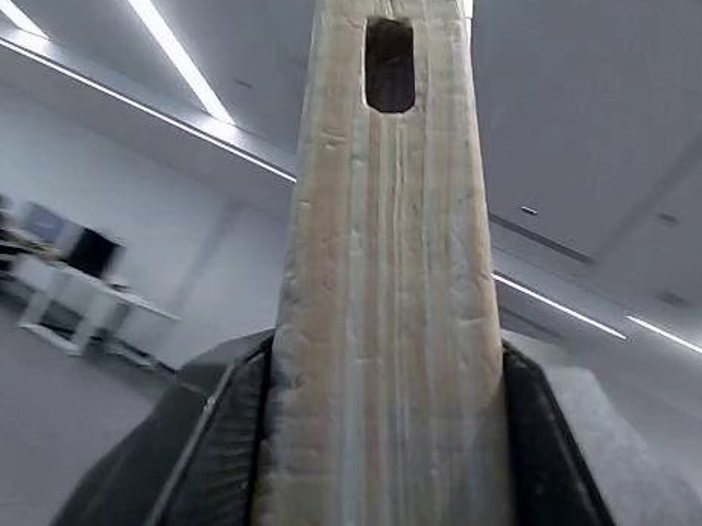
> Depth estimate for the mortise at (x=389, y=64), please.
around 4.4 inches
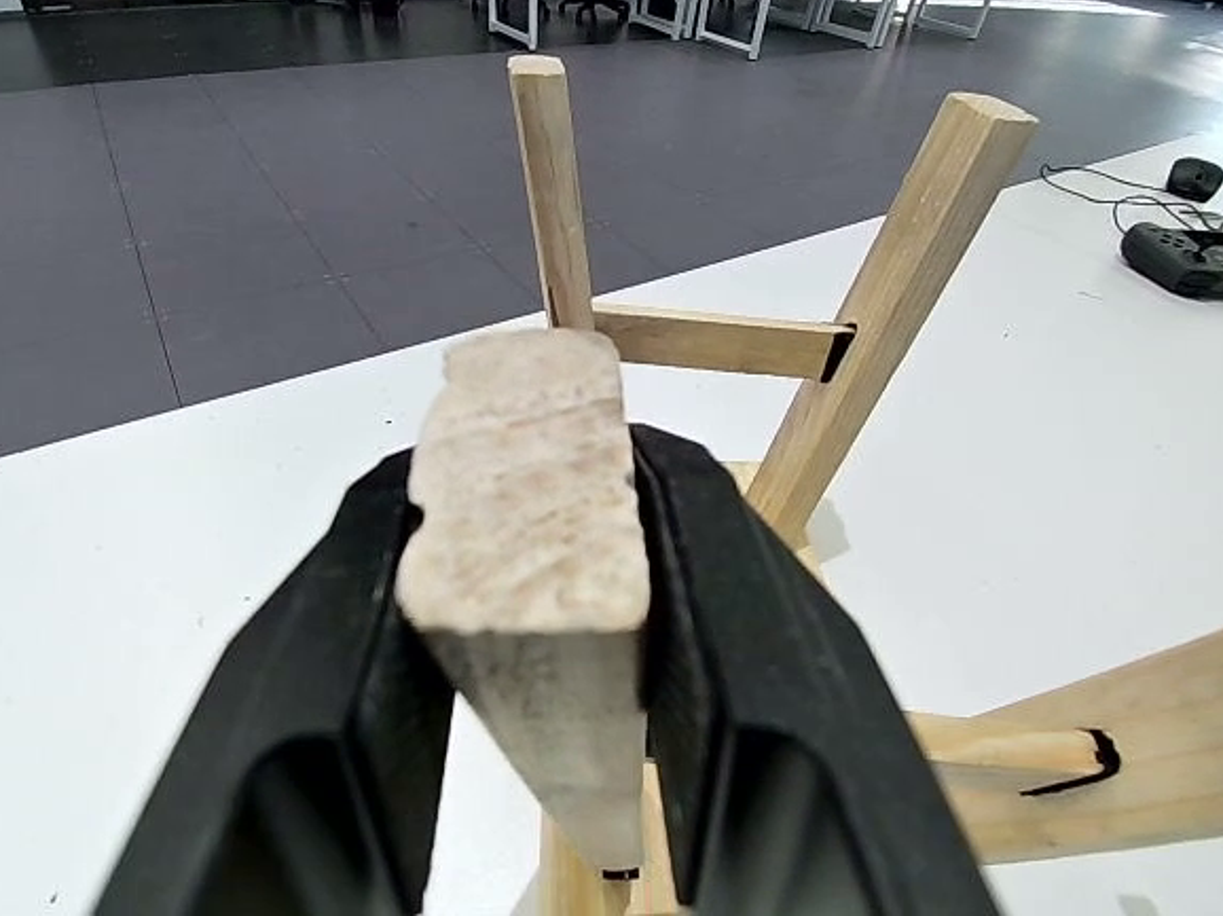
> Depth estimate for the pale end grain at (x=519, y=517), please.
around 2.5 inches
